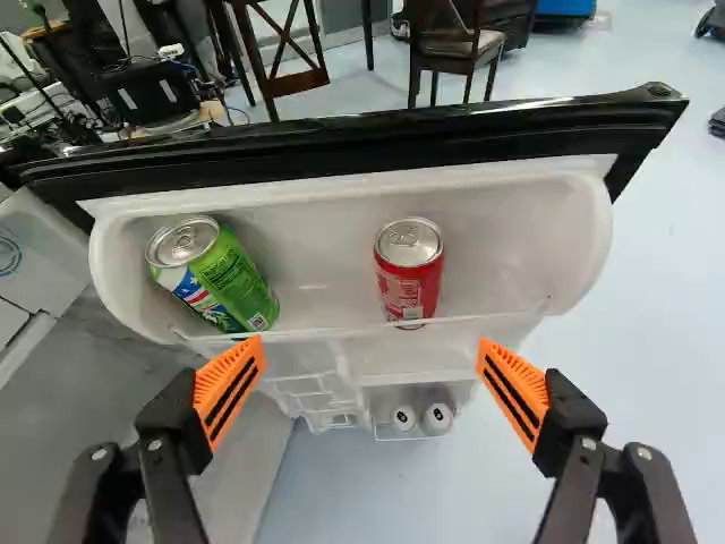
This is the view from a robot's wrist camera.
the red can seen at (409,272) camera depth (cm): 19.9
the red can seen at (409,272) estimated length (cm): 8.9
the red can seen at (409,272) span across (cm): 5.0
the green can seen at (212,279) depth (from camera) (cm): 20.1
